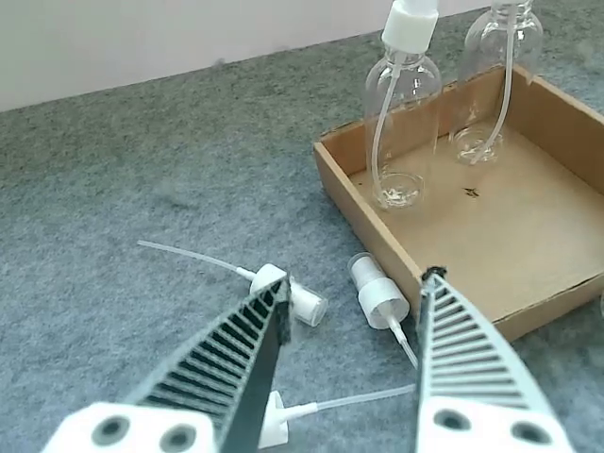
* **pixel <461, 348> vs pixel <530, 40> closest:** pixel <461, 348>
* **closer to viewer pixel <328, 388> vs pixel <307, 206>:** pixel <328, 388>
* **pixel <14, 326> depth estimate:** 26.9cm
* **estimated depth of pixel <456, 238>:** 26.0cm
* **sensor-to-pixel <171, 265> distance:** 28.1cm
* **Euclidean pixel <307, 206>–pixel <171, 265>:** 9.9cm
